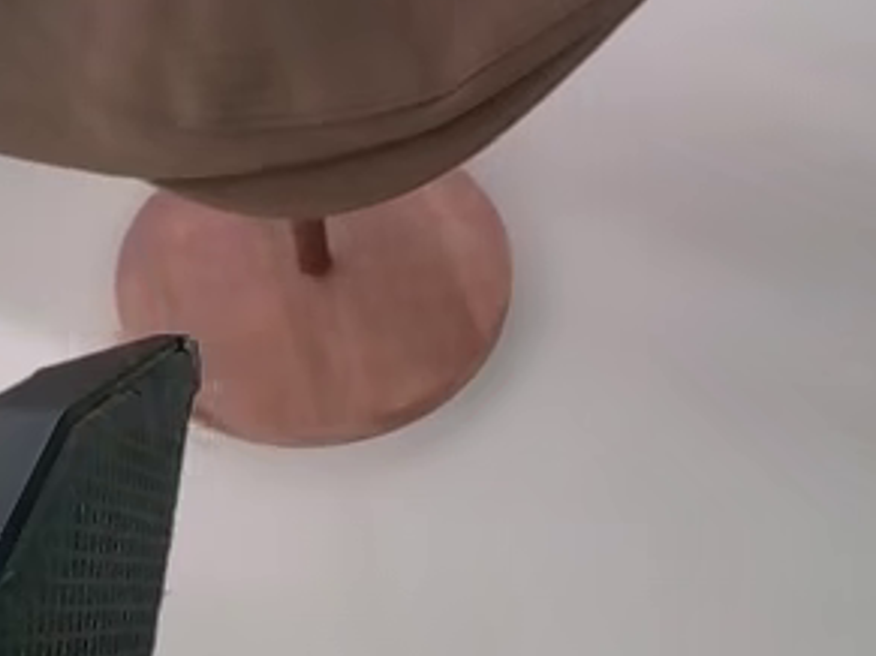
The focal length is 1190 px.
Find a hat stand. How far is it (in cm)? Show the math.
Location: (344, 326)
Endpoints: (126, 327), (507, 300)
Size in the image = sqrt((507 - 126)^2 + (327 - 300)^2) = 382 px
Physical size ≈ 12.9 cm
Distance from the camera = focal length * physical size / size in the image = 1190 * 12.9 / 382 = 40.2 cm
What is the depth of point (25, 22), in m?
0.235
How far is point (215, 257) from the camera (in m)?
0.418
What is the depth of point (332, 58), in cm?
22.3
